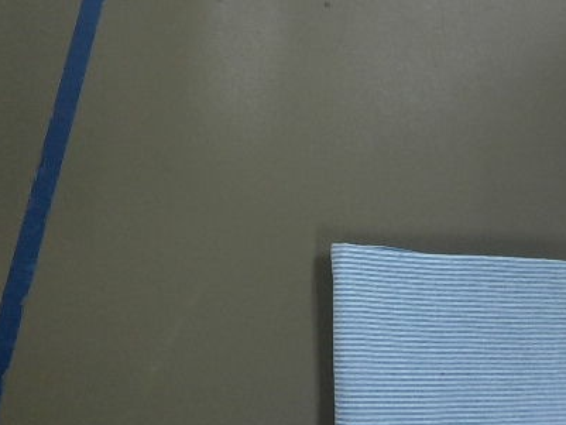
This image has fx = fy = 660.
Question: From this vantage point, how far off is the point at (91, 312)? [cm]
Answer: 29.5 centimetres

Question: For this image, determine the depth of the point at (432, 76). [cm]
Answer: 36.6 centimetres

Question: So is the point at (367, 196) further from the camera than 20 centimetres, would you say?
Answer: yes

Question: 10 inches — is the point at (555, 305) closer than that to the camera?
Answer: no

